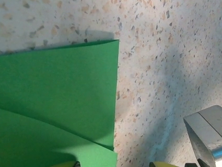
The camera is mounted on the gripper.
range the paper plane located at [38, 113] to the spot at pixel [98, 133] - 37 mm
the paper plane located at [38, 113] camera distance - 70 mm
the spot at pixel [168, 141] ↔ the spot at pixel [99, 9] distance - 143 mm
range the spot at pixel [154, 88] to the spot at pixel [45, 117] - 80 mm
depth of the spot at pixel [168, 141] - 184 mm
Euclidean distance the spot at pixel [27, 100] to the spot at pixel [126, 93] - 57 mm
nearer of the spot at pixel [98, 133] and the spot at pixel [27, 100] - The spot at pixel [27, 100]
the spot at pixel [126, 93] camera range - 110 mm
